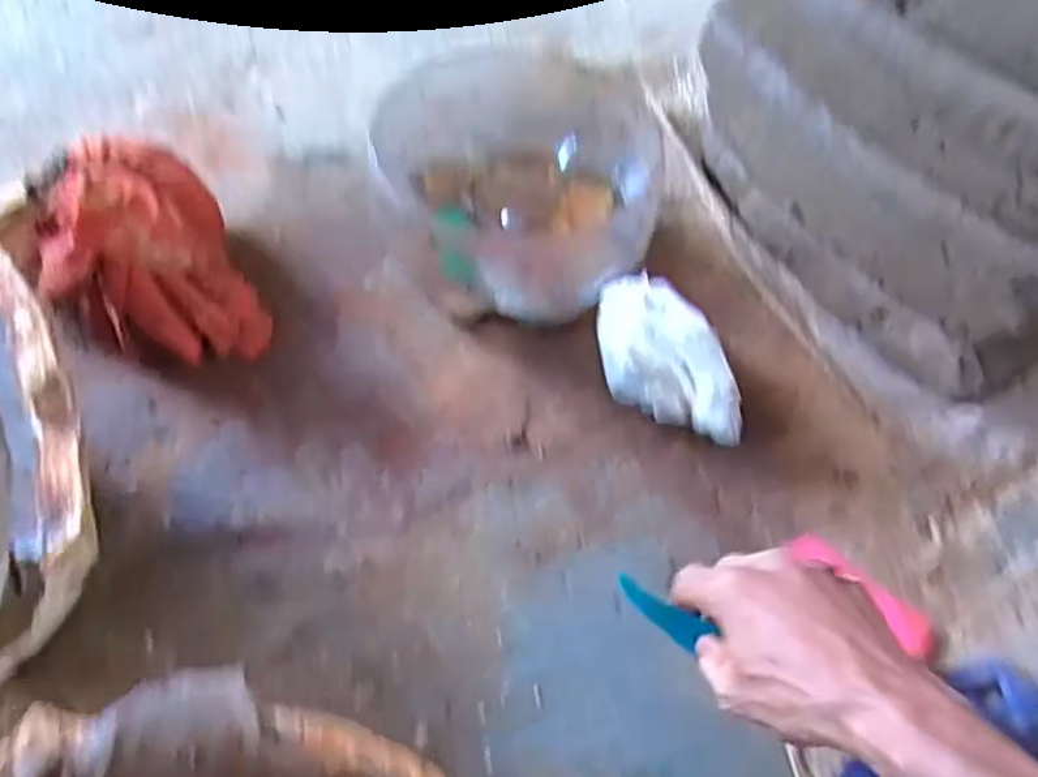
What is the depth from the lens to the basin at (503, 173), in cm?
74.0
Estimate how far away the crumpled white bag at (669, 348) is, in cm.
66.3
